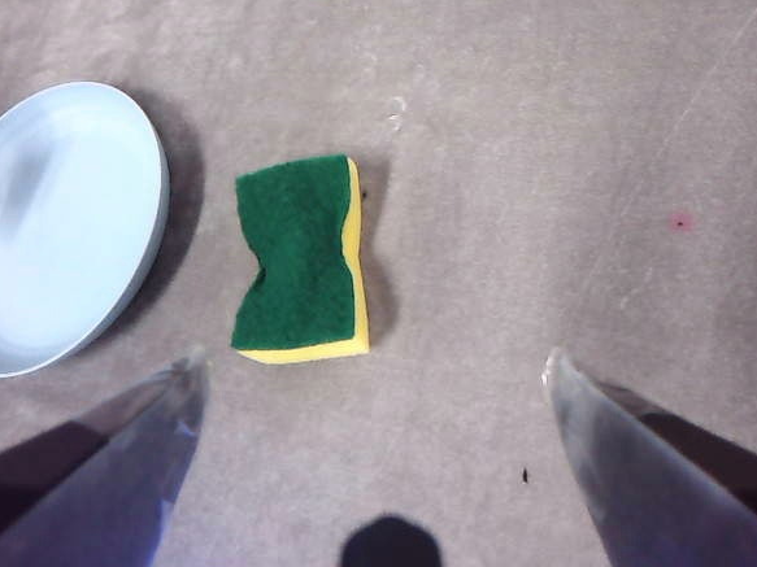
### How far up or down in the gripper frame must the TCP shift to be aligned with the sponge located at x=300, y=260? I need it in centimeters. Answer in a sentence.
In the tool frame, the vertical correction needed to align with the sponge located at x=300, y=260 is 3.4 cm down.

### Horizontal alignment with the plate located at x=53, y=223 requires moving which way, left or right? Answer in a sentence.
In this image, the plate located at x=53, y=223 sits on the gripper's left.

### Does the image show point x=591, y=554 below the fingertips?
Yes.

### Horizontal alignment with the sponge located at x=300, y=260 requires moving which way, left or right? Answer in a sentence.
In this image, the sponge located at x=300, y=260 sits on the gripper's left.

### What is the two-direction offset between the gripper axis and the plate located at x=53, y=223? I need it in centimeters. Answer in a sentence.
The in-plane displacement from the gripper axis to the plate located at x=53, y=223 amounts to 22.2 cm left and 5.3 cm down.

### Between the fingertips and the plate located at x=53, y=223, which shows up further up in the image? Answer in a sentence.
The plate located at x=53, y=223 is further up in the image.

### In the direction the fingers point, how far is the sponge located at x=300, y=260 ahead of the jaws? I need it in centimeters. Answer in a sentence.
Moving straight along its axis, the tool tip reaches the level of the sponge located at x=300, y=260 after 15.2 cm.

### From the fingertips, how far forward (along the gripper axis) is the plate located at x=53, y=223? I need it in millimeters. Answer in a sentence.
Depth-wise, along the approach, the plate located at x=53, y=223 lies in front of the fingers by 265 mm.

